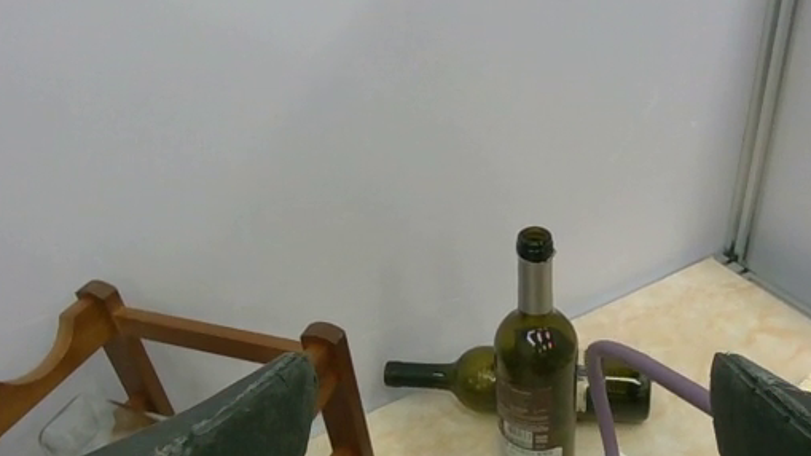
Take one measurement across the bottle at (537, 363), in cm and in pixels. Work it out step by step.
True size ≈ 6.9 cm
Endpoints: (496, 363), (575, 363)
Size in pixels = 575 − 496 = 79 px
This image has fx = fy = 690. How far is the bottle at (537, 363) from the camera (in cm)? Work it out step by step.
Distance = focal length × true size ÷ size in pixels = 690 × 6.9 ÷ 79 = 60.3 cm
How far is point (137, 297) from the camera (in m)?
0.600
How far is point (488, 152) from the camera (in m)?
0.732
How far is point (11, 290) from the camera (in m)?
0.542
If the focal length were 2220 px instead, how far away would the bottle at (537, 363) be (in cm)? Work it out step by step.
Distance = focal length × true size ÷ size in pixels = 2220 × 6.9 ÷ 79 = 193.9 cm
